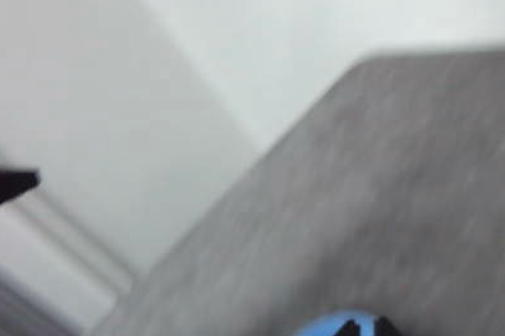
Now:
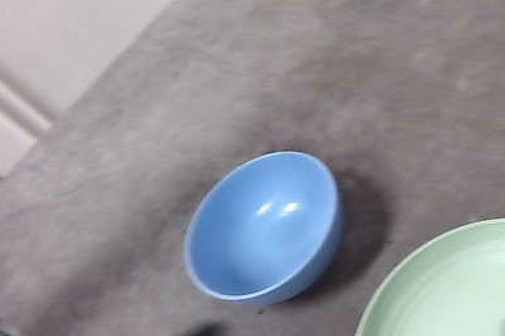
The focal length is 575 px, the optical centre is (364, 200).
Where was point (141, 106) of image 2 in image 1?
[213, 269]
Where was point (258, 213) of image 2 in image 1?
out of view
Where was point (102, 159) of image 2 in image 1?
[176, 319]
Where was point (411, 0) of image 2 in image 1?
[458, 175]
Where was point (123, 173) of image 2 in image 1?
[195, 333]
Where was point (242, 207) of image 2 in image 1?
out of view
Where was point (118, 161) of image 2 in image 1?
[190, 322]
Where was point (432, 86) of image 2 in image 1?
[484, 252]
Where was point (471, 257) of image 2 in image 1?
out of view
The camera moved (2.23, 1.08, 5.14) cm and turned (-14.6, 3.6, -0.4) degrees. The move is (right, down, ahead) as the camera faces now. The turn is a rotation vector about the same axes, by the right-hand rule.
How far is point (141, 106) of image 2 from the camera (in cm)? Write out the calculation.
In image 1: (213, 269)
Lens distortion: small
Corrected for the turn = (213, 269) rotated by (14.6, -3.6, 0.4) degrees = (173, 120)
Disparity in x = 173 − 141 = 32 px
Pixels from centre = 173 − 364 = -191 px
Depth = (focal length × move right − pixels from centre × move ahead) / disparity = (575 × 2.23 − (-191) × 5.14) / 32 = (1282.25 − (-981.74)) / 32 = 2263.99 / 32 = 70.7 cm
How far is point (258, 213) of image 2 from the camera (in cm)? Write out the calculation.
In image 1: out of view, so can't triangulate
Estimated depth ≈ 51.3 cm
